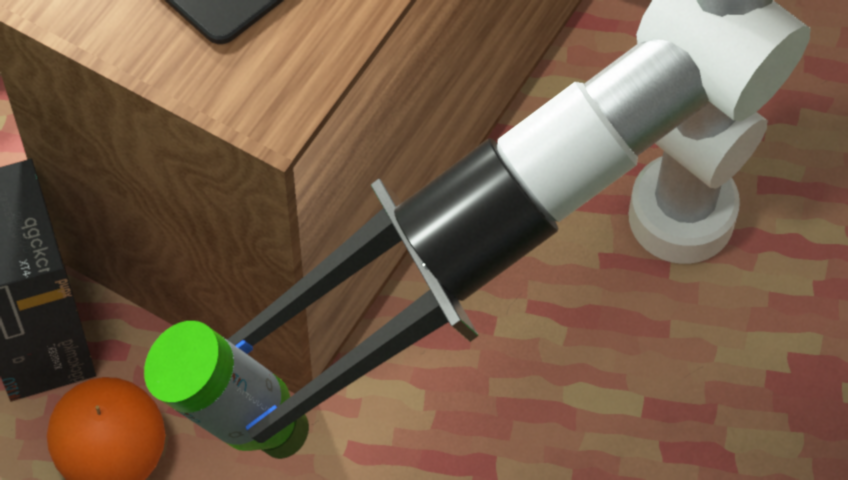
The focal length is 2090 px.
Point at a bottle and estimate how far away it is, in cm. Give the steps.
Location: (219, 388)
Endpoints: (205, 428), (252, 359)
Size in pixels = √((252 - 205)² + (428 - 359)²) = 83 px
Physical size ≈ 4.2 cm
Distance from the camera = focal length × physical size / size in pixels = 2090 × 4.2 / 83 = 105.8 cm
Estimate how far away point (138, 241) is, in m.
1.398
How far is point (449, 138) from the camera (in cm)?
155.7
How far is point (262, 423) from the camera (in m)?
1.076
